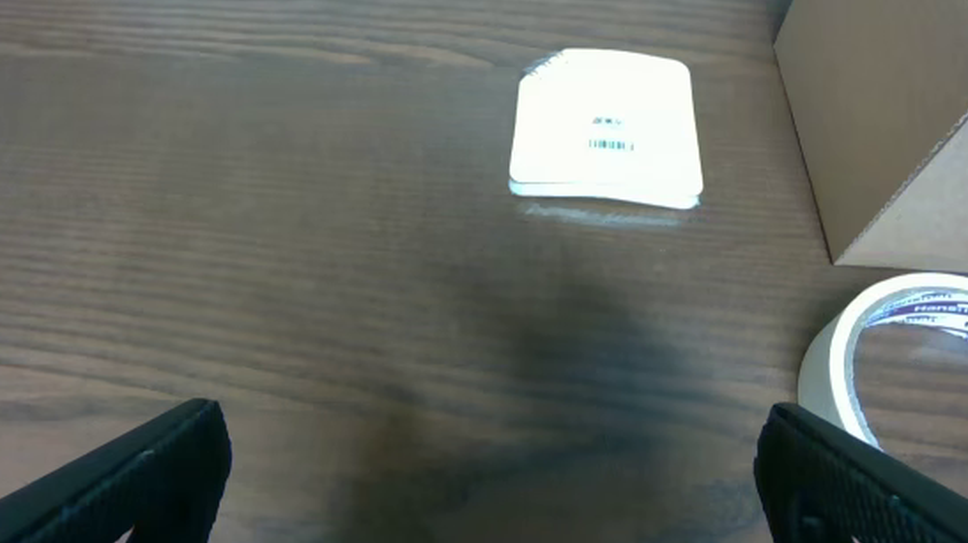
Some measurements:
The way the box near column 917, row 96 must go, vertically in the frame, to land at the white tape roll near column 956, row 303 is down.
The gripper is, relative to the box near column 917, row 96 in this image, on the left.
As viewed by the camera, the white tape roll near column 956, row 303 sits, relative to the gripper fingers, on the right.
